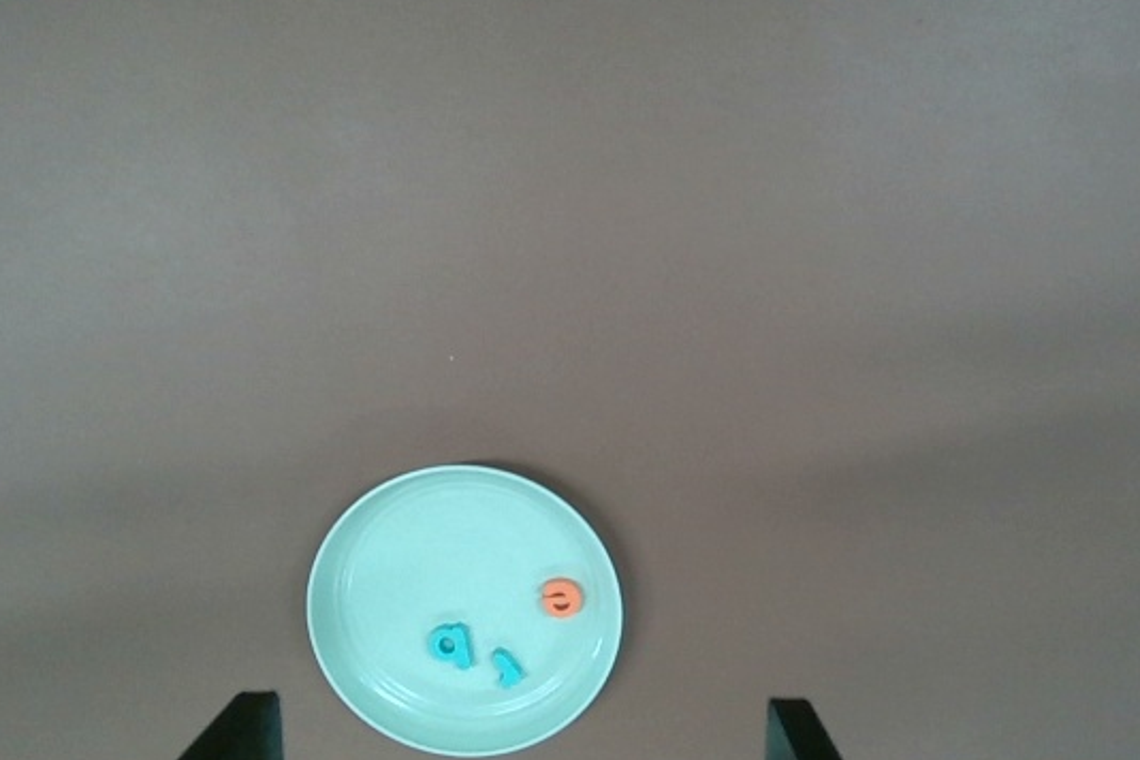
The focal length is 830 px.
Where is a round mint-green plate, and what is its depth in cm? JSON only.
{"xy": [440, 560], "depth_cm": 53.2}
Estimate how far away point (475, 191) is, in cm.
48.4
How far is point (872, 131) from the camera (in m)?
0.47
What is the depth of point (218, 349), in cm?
50.7
